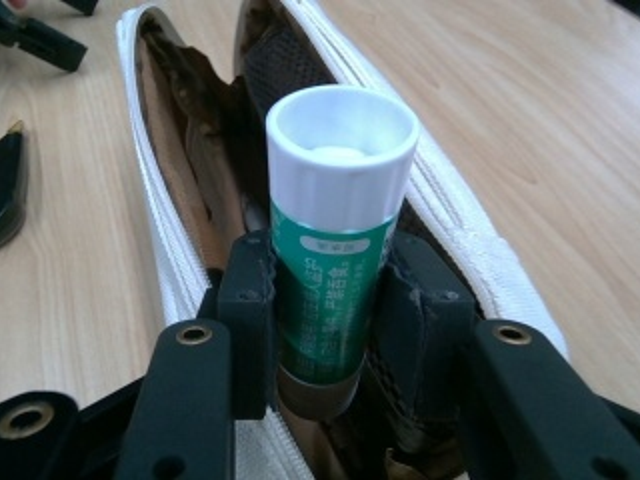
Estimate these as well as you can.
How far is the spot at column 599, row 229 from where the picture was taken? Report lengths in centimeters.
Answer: roughly 23.9 centimeters
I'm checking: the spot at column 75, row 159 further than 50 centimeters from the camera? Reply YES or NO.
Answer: NO
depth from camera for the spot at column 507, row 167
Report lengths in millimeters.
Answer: roughly 264 millimeters
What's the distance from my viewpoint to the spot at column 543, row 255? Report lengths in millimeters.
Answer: roughly 228 millimeters
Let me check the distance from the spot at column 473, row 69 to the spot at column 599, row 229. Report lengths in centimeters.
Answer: roughly 14.7 centimeters
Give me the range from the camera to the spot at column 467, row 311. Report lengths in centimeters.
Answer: roughly 7.7 centimeters
